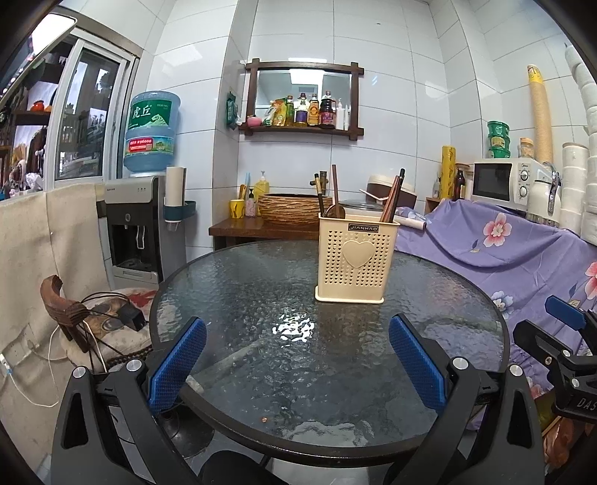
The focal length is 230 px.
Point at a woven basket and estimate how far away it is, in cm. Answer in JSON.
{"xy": [291, 209], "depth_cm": 102.5}
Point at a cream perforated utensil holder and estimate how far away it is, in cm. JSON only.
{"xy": [355, 244], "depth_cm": 38.2}
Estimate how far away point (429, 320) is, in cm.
35.4
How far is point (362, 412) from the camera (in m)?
0.188
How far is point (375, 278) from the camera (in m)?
0.401
